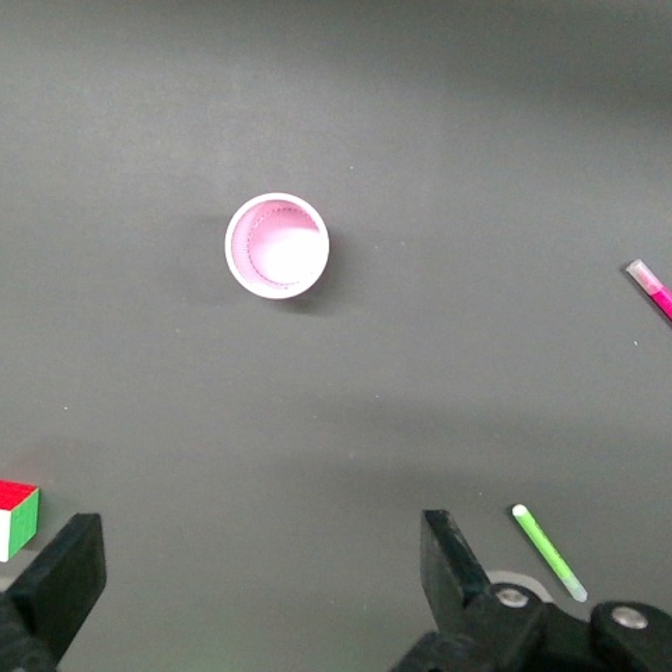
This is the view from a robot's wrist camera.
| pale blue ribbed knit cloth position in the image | not found |
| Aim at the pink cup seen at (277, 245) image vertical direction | up |
